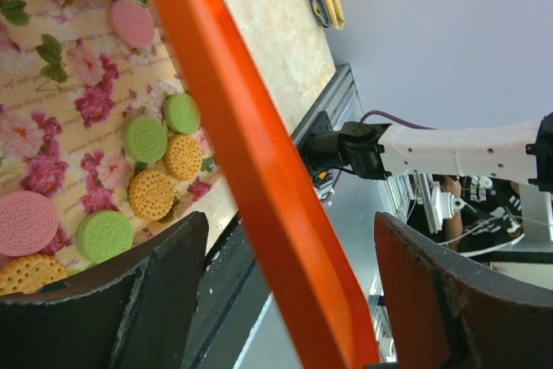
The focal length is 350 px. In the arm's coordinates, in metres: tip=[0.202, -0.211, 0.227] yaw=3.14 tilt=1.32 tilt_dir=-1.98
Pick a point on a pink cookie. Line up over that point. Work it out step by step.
Pink cookie: pixel (20, 222)
Going straight down, the gripper lands at: (57, 232)
Error right in the image ≈ -0.024 m
Error up in the image ≈ 0.005 m
Image right, in the arm's axes = (cos(yaw), sin(yaw)) = (cos(3.14), sin(3.14)) = (-1.000, 0.002)
Image up, in the arm's axes = (-sin(yaw), cos(yaw)) = (-0.002, -1.000)
Move = error right × image right + error up × image up = -0.024 × (-1.000, 0.002) + 0.005 × (-0.002, -1.000) = (0.024, -0.005) m
New position = tip + move = (0.202, -0.211) + (0.024, -0.005) = (0.226, -0.216) m
Distance to move = √(0.024² + (-0.005)²) = 0.025 m
Lined up to begin with (within 0.02 m)? 0.025 ≥ 0.02, so no
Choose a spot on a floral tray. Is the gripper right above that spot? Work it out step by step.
Floral tray: pixel (44, 86)
Going straight down, the gripper lands at: (57, 232)
Error right in the image ≈ -0.022 m
Error up in the image ≈ 0.107 m
Image right, in the arm's axes = (cos(yaw), sin(yaw)) = (cos(3.14), sin(3.14)) = (-1.000, 0.002)
Image up, in the arm's axes = (-sin(yaw), cos(yaw)) = (-0.002, -1.000)
Move = error right × image right + error up × image up = -0.022 × (-1.000, 0.002) + 0.107 × (-0.002, -1.000) = (0.022, -0.107) m
New position = tip + move = (0.202, -0.211) + (0.022, -0.107) = (0.224, -0.318) m
Distance to move = √(0.022² + (-0.107)²) = 0.109 m
Lined up (within 0.02 m)? 0.109 ≥ 0.02, so no
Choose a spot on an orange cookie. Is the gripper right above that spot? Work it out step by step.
Orange cookie: pixel (32, 271)
Going straight down, the gripper lands at: (57, 232)
Error right in the image ≈ -0.013 m
Error up in the image ≈ -0.028 m
Image right, in the arm's axes = (cos(yaw), sin(yaw)) = (cos(3.14), sin(3.14)) = (-1.000, 0.002)
Image up, in the arm's axes = (-sin(yaw), cos(yaw)) = (-0.002, -1.000)
Move = error right × image right + error up × image up = -0.013 × (-1.000, 0.002) + (-0.028) × (-0.002, -1.000) = (0.013, 0.028) m
New position = tip + move = (0.202, -0.211) + (0.013, 0.028) = (0.215, -0.183) m
Distance to move = √(0.013² + 0.028²) = 0.031 m
Lined up (within 0.02 m)? 0.031 ≥ 0.02, so no
